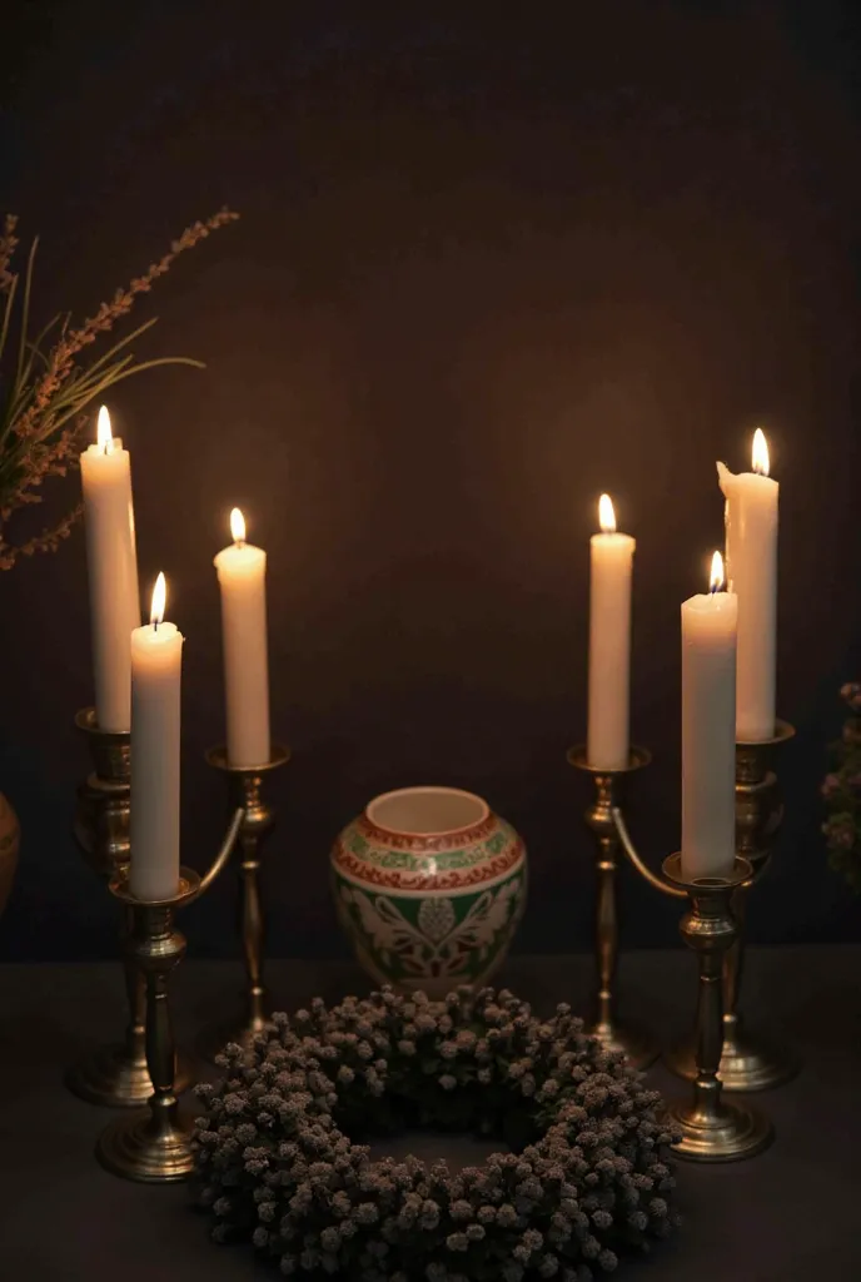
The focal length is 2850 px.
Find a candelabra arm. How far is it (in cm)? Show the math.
Position in the image: (638, 860)
Endpoints: (610, 810), (675, 898)
Size in pixels = √((675 - 610)² + (898 - 810)²) = 109 px
Actual size ≈ 6.3 cm
Depth = focal length · actual size / size in pixels = 2850 · 6.3 / 109 = 164.7 cm
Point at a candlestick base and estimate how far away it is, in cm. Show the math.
Position in the image: (608, 907)
Endpoints: (581, 745), (635, 1066)
Size in pixels = √((635 - 581)² + (1066 - 745)²) = 326 px
Actual size ≈ 19.8 cm
Depth = focal length · actual size / size in pixels = 2850 · 19.8 / 326 = 173.1 cm
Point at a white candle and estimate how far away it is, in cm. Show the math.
Position in the image: (707, 730)
Endpoints: (705, 875), (715, 552)
Size in pixels = √((715 - 705)² + (875 - 552)²) = 323 px
Actual size ≈ 17.8 cm
Depth = focal length · actual size / size in pixels = 2850 · 17.8 / 323 = 157.1 cm
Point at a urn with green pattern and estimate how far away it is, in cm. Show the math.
Position in the image: (429, 888)
Endpoints: (417, 790), (442, 995)
Size in pixels = √((442 - 417)² + (995 - 790)²) = 207 px
Actual size ≈ 12.2 cm
Depth = focal length · actual size / size in pixels = 2850 · 12.2 / 207 = 168.0 cm
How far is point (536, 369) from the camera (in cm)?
177.6
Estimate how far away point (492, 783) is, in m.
1.848
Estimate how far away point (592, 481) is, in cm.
179.6
